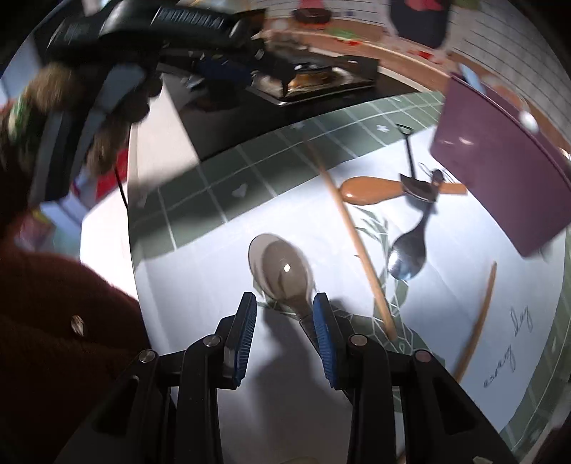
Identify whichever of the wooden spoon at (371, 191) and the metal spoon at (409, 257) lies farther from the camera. the wooden spoon
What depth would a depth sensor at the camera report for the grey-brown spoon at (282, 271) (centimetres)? Approximately 15 cm.
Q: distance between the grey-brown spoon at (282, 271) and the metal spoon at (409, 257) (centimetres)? Best guess: 10 cm.
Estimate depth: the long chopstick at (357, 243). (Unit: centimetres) It's about 16 cm away.
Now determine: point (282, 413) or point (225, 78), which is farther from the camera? Point (225, 78) lies farther out.
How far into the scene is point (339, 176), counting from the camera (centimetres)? 19 cm, roughly.
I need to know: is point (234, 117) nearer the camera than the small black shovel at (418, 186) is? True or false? false
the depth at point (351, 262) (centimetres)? Close to 15 cm.
